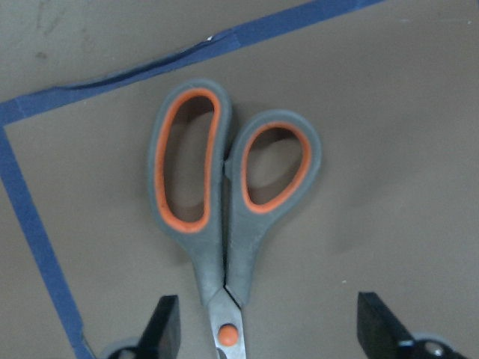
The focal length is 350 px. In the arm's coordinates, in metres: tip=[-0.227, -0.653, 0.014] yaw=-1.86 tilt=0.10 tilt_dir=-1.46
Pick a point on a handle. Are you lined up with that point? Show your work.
Handle: pixel (200, 235)
Spot straight below the gripper: (262, 294)
Error right in the image ≈ -0.031 m
Error up in the image ≈ 0.033 m
Image right, in the arm's axes = (cos(yaw), sin(yaw)) = (cos(-1.86), sin(-1.86)) = (-0.285, -0.958)
Image up, in the arm's axes = (-sin(yaw), cos(yaw)) = (0.958, -0.285)
Move = error right * image right + error up * image up = -0.031 * (-0.285, -0.958) + 0.033 * (0.958, -0.285) = (0.040, 0.020) m
Target = tip + move = (-0.227, -0.653) + (0.040, 0.020) = (-0.187, -0.633) m
Length of the move = sqrt(0.040^2 + 0.020^2) = 0.045 m
Lined up (within 0.02 m)? 0.045 >= 0.02, so no
